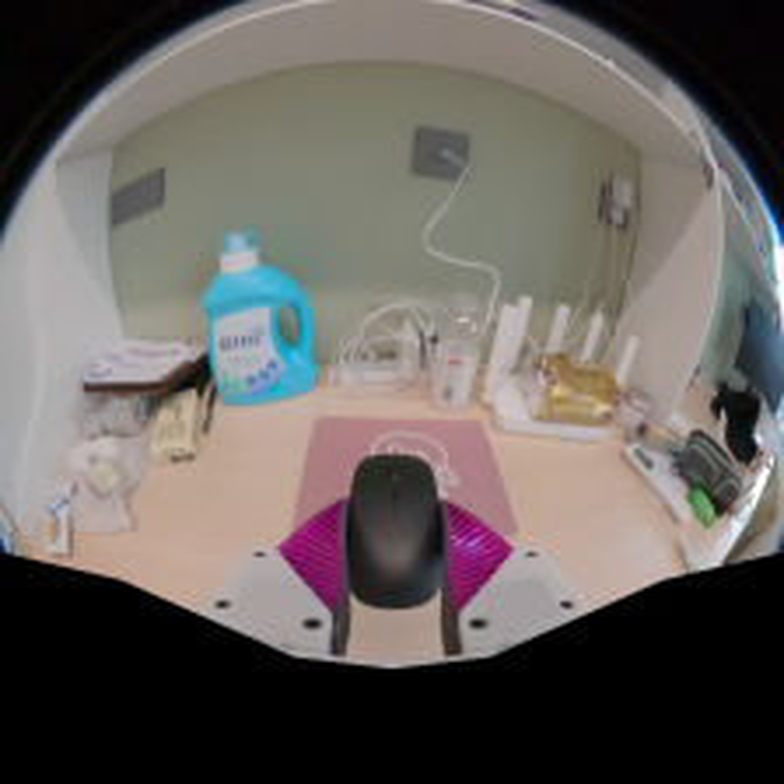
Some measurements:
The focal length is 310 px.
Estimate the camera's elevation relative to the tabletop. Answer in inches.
12.2 inches.

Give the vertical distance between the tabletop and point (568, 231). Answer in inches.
12.4 inches.

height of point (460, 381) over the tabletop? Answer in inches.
2.6 inches.

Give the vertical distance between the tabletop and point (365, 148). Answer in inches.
16.0 inches.

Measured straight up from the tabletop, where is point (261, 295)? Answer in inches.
7.2 inches.

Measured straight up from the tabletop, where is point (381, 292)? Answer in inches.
5.8 inches.

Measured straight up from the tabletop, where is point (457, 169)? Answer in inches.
15.0 inches.

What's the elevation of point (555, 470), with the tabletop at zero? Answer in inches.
0.0 inches.

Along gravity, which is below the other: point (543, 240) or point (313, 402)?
Point (313, 402).

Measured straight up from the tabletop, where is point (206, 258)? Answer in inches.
9.0 inches.

